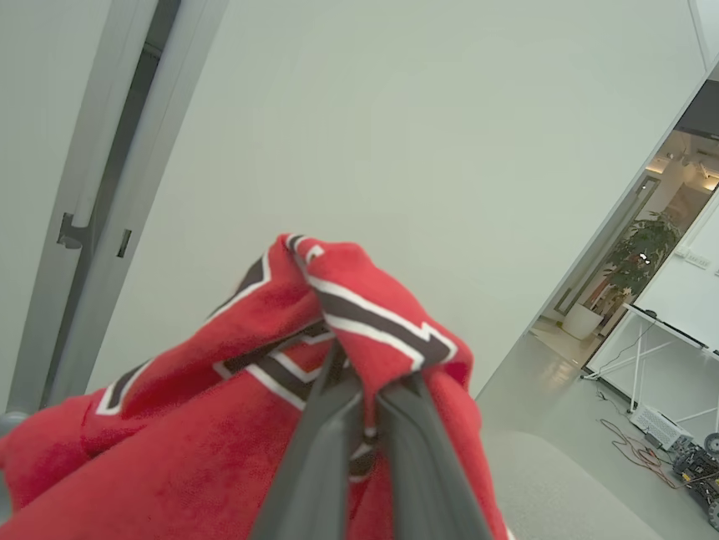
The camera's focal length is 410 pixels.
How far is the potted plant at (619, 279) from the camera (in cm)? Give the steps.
Real span ≈ 139.1 cm
Edges: (577, 337), (666, 217)
Span in pixels = √((666 - 577)² + (337 - 217)²) = 149 px
Depth = focal length · real span / span in pixels = 410 · 139.1 / 149 = 382.8 cm
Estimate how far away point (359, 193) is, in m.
0.572
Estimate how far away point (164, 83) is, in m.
0.403
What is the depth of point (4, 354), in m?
0.456
